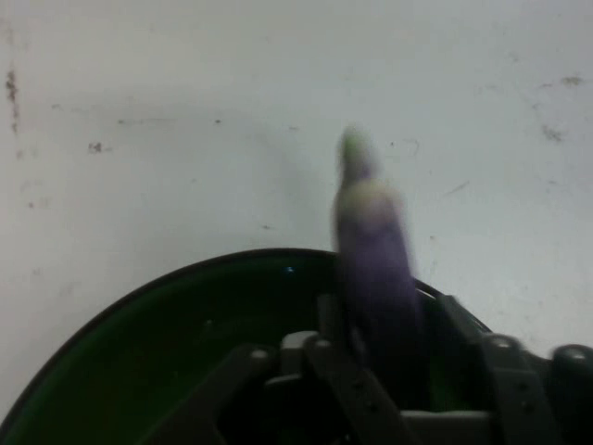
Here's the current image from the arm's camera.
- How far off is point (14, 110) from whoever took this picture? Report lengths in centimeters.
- 28.7cm
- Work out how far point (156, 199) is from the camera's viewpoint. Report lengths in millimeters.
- 272mm
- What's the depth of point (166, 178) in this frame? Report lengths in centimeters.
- 27.7cm
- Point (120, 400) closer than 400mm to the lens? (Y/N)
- Y
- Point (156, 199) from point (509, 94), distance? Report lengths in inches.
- 7.8in
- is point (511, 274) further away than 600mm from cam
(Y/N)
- N
